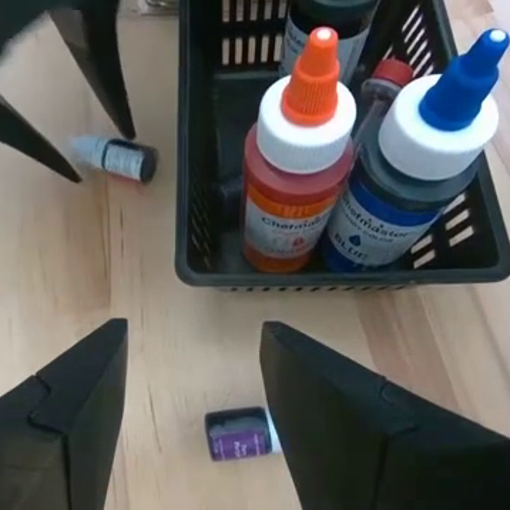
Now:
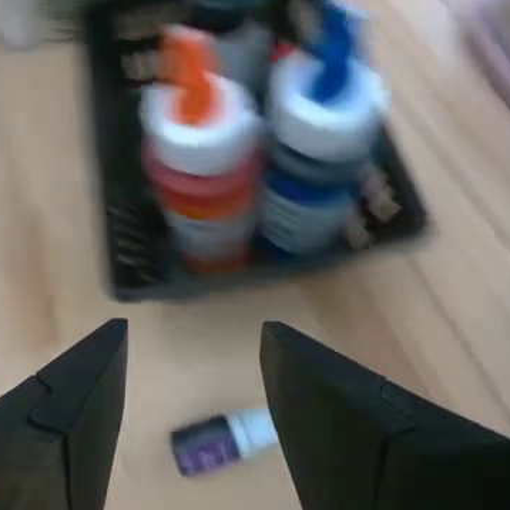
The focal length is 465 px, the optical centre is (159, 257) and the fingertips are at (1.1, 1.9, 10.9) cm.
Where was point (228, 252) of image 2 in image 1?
[293, 252]
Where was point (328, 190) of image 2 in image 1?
[412, 209]
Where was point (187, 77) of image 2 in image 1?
[304, 74]
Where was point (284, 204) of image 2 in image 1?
[363, 215]
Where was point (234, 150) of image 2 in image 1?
[328, 153]
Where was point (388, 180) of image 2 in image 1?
[468, 206]
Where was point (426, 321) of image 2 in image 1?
[474, 347]
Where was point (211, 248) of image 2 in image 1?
[278, 245]
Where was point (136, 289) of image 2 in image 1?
[195, 273]
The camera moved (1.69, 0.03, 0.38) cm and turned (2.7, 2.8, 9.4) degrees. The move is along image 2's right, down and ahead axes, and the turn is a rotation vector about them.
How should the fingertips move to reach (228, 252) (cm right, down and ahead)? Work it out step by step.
Same point in image 1: (293, 252)
Lens distortion: small
With the camera's turn undone = (293, 252) rotated by (-2.7, -2.8, -9.4) degrees = (268, 254)
Parallax in x = 268 - 228 = 40 px
Pixels from centre = 268 - 159 = 109 px
Depth = (focal length * move right - pixels from centre * move ahead) / parallax = (465 * 1.69 - 109 * 0.38) / 40 = (785.85 - 41.42) / 40 = 744.43 / 40 = 18.6 cm
Right of the camera = (x - centre x) * depth / focal length = (228 - 159) * 18.6 / 465 = 2.8 cm
Down from the camera = (y - centre y) * depth / focal length = (252 - 257) * 18.6 / 465 = -0.2 cm
Offset = (right, down, depth) - fingertips = (2.8, -0.2, 18.6) - (1.1, 1.9, 10.9) = (1.7, -2.1, 7.7) cm
Would the fingertips close on that exact spot? no
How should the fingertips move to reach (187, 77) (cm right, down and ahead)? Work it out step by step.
Same point in image 1: (304, 74)
Lens distortion: small
With the camera's turn undone = (304, 74) rotated by (-2.7, -2.8, -9.4) degrees = (248, 82)
Parallax in x = 248 - 187 = 61 px
Pixels from centre = 248 - 159 = 89 px
Depth = (focal length * move right - pixels from centre * move ahead) / parallax = (465 * 1.69 - 89 * 0.38) / 61 = (785.85 - 33.82) / 61 = 752.03 / 61 = 12.3 cm
Right of the camera = (x - centre x) * depth / focal length = (187 - 159) * 12.3 / 465 = 0.7 cm
Down from the camera = (y - centre y) * depth / focal length = (77 - 257) * 12.3 / 465 = -4.8 cm
Offset = (right, down, depth) - fingertips = (0.7, -4.8, 12.3) - (1.1, 1.9, 10.9) = (-0.4, -6.7, 1.4) cm
Would the fingertips close on that exact spot? no
